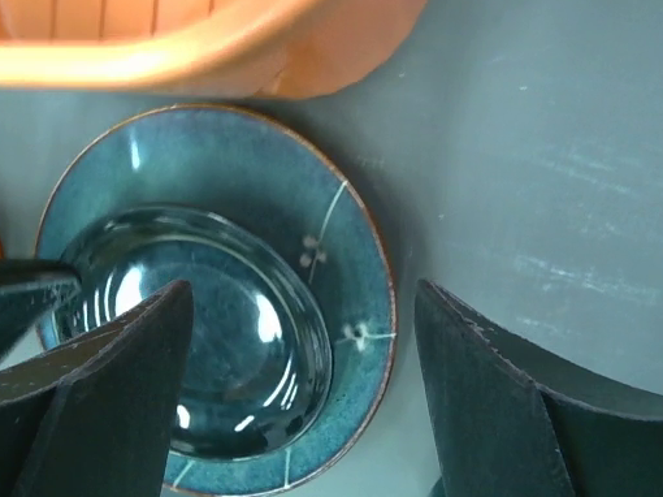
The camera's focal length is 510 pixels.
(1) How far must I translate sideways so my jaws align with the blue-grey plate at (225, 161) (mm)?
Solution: 43mm to the left
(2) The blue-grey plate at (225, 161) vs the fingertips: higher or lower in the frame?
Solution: higher
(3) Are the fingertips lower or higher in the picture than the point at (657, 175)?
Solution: lower
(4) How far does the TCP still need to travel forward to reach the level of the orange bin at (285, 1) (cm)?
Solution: approx. 1.5cm
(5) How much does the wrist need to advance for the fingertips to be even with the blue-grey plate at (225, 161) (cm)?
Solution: approx. 11.6cm
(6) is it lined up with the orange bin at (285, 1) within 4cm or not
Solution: no
